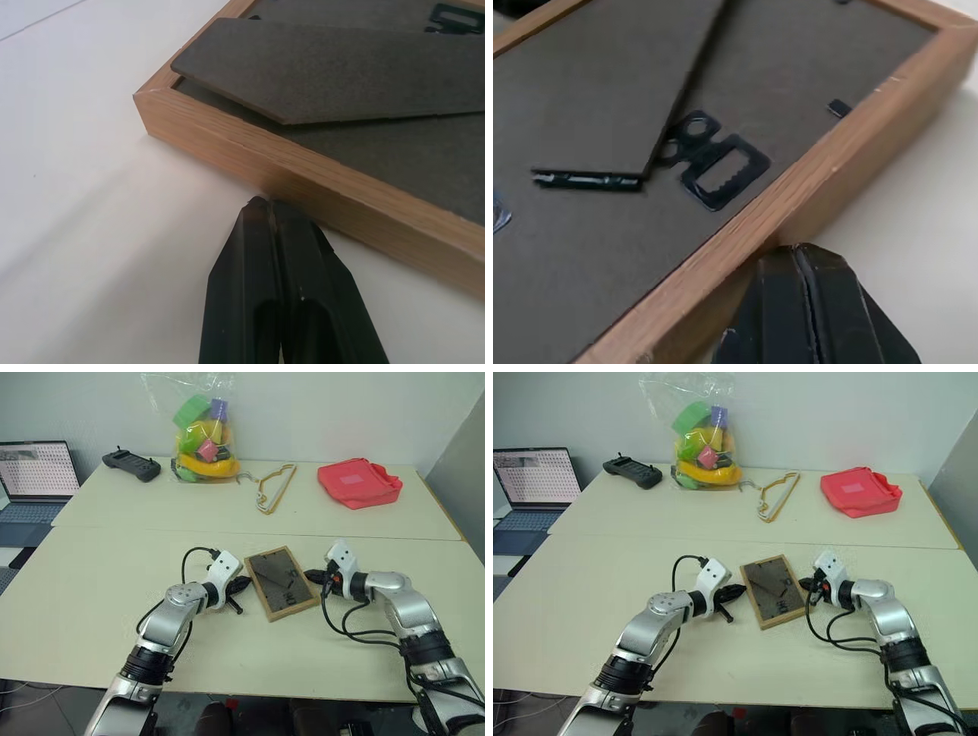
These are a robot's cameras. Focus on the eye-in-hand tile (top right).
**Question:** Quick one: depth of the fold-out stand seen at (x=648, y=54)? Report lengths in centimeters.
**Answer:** It's roughly 13.0 centimeters from the lens.

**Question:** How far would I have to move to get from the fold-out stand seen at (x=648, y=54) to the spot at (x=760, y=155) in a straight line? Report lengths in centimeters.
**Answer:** Roughly 4.9 centimeters.

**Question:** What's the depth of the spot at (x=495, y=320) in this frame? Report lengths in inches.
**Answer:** 3.6 inches.

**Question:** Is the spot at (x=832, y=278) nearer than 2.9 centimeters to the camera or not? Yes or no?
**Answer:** No

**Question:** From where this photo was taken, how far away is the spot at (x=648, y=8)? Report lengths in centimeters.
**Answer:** I'd say 14.1 centimeters.

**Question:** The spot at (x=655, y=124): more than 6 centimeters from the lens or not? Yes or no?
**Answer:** Yes

